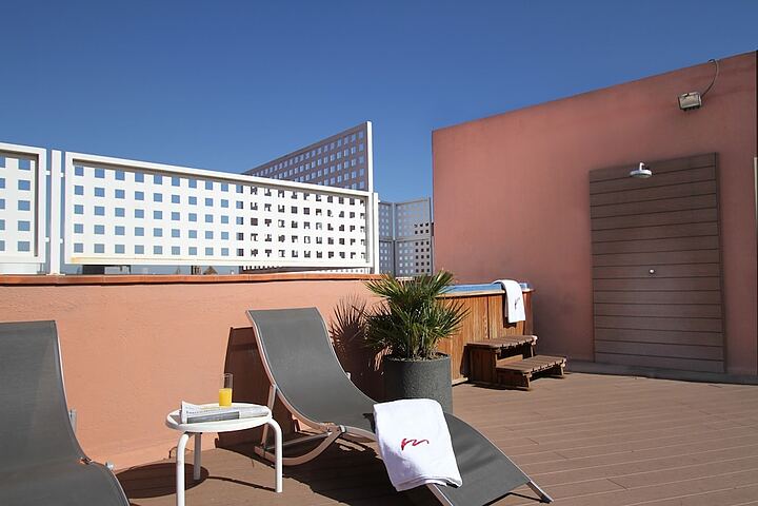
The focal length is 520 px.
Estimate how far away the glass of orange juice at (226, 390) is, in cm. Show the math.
Edge pixels: (226, 372), (225, 406)
Actual size ≈ 19.1 cm
Apparent size = √((226 − 225)² + (406 − 372)²) = 34 px
Distance from the camera = focal length × actual size / apparent size = 520 × 19.1 / 34 = 292.1 cm
